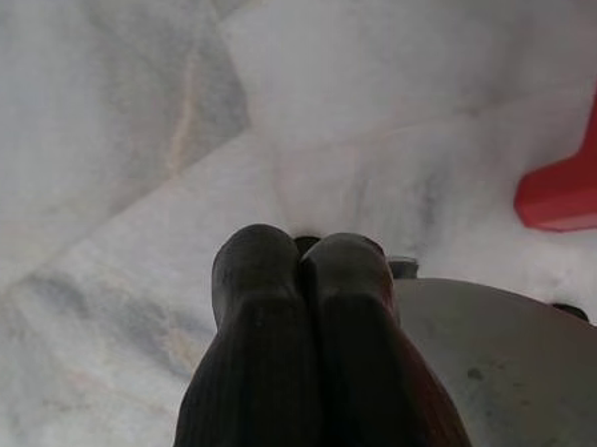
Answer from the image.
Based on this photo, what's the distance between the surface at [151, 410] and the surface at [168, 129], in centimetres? Approximately 33cm.
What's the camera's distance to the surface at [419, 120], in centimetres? Depth: 65cm.
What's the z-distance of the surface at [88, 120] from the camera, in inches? About 25in.
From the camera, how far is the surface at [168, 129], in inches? About 25in.
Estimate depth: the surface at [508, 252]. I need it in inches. 26in, roughly.
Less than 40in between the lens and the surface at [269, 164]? Yes
